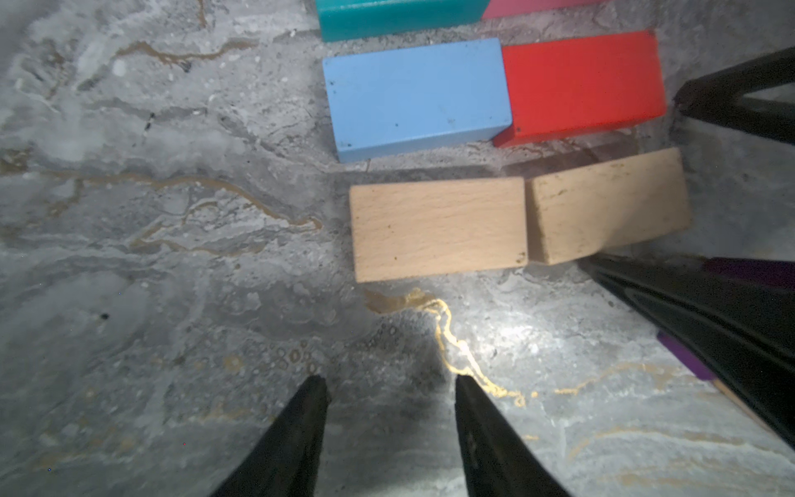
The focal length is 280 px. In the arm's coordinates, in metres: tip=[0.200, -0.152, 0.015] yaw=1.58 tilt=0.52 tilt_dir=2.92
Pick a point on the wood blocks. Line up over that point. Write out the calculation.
Wood blocks: pixel (439, 228)
Where the gripper would land: (389, 380)
Error right in the image ≈ 0.014 m
Error up in the image ≈ 0.052 m
Image right, in the arm's axes = (cos(yaw), sin(yaw)) = (cos(1.58), sin(1.58)) = (-0.009, 1.000)
Image up, in the arm's axes = (-sin(yaw), cos(yaw)) = (-1.000, -0.009)
Move = error right × image right + error up × image up = 0.014 × (-0.009, 1.000) + 0.052 × (-1.000, -0.009) = (-0.052, 0.014) m
New position = tip + move = (0.200, -0.152) + (-0.052, 0.014) = (0.148, -0.138) m
Distance to move = √((-0.052)² + 0.014²) = 0.054 m
Lined up to begin with (within 0.02 m)? 0.054 ≥ 0.02, so no
